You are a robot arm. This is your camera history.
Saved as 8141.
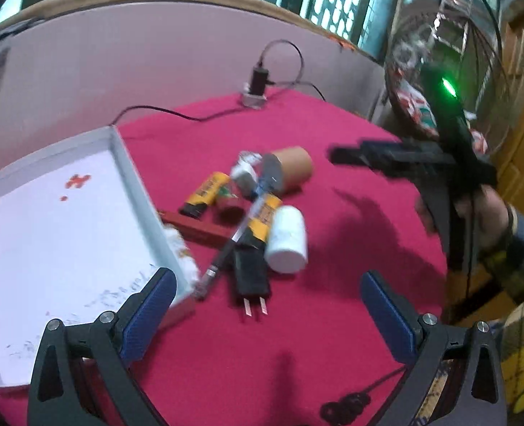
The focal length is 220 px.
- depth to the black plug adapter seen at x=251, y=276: 0.18 m
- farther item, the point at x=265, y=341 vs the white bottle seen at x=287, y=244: the white bottle seen at x=287, y=244
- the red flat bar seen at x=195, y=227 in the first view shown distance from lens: 0.21 m
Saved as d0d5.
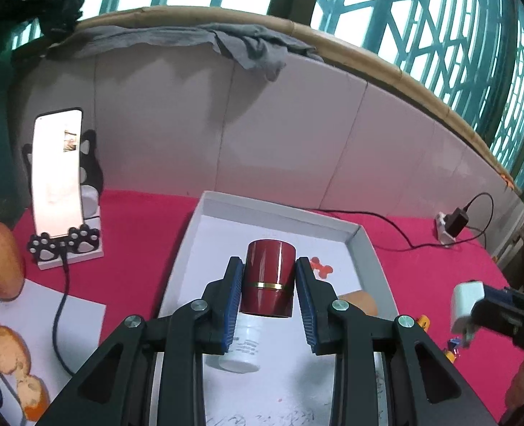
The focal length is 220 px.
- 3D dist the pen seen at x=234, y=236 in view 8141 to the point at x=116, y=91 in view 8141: 0.37 m
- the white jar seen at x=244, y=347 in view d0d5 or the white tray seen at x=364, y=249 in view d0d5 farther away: the white tray
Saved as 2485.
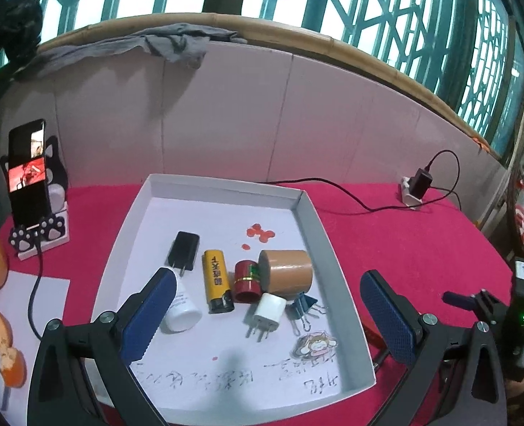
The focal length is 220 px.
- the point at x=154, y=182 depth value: 0.31 m
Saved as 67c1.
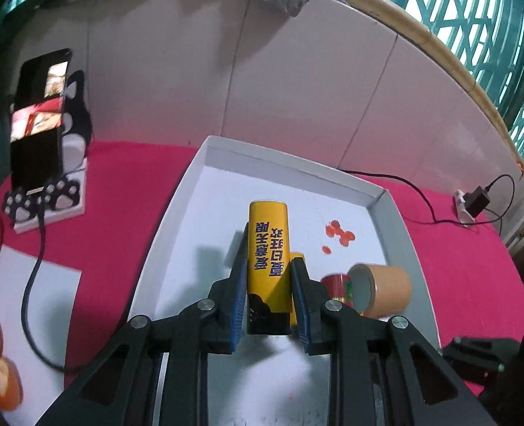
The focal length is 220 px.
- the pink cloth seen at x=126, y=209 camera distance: 0.20 m
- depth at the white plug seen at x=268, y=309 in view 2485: 0.20 m
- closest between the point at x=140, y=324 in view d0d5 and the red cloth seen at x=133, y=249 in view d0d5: the point at x=140, y=324 in view d0d5
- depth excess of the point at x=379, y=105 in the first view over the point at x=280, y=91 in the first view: 1.14 m
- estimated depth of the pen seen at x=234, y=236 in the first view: 0.21 m
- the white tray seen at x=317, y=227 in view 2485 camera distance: 0.30 m
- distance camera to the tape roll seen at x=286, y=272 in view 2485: 0.22 m
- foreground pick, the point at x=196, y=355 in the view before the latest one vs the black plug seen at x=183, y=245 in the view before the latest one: the point at x=196, y=355 in the view before the latest one
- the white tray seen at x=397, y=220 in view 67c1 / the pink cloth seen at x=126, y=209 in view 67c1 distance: 0.31 m
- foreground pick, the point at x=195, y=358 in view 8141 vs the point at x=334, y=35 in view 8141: the point at x=195, y=358 in view 8141
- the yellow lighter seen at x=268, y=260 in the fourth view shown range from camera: 0.12 m
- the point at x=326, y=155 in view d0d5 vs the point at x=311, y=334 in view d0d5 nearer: the point at x=311, y=334 in view d0d5
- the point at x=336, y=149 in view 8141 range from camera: 0.19 m
